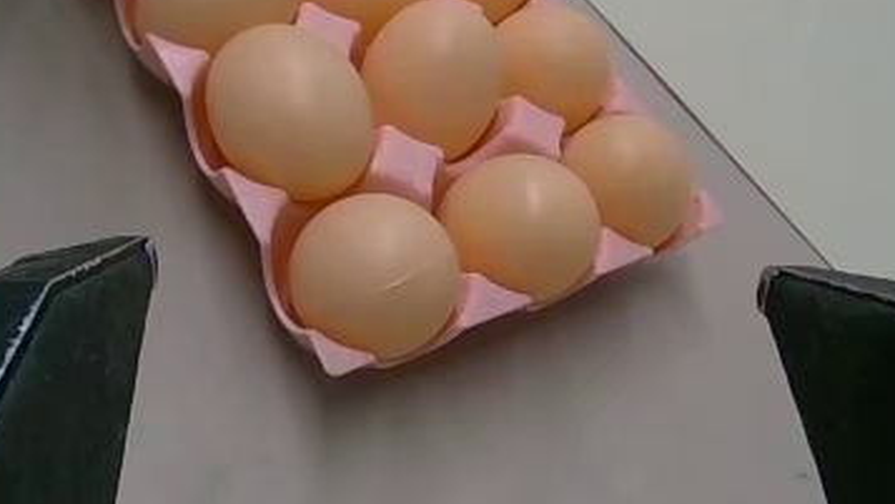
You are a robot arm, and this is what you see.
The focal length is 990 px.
Input: Give your best guess for how wide the egg at (374, 274) is. I need it in meters. Tell me briefly.
Output: roughly 0.039 metres
Input: What's the camera depth reading for the egg at (374, 274) in meters? Tell me briefly.
Output: Maybe 0.221 metres.
